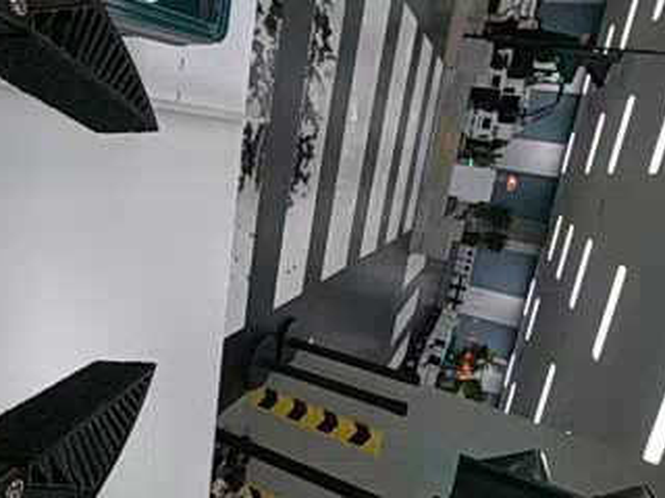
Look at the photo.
**How far off is pixel column 659, row 401 from whoever took this picture?**
approximately 385cm

**I want the one farther from the camera, pixel column 291, row 106 or pixel column 562, row 268.**
pixel column 562, row 268

**Camera distance of pixel column 379, row 177?**
approximately 422cm

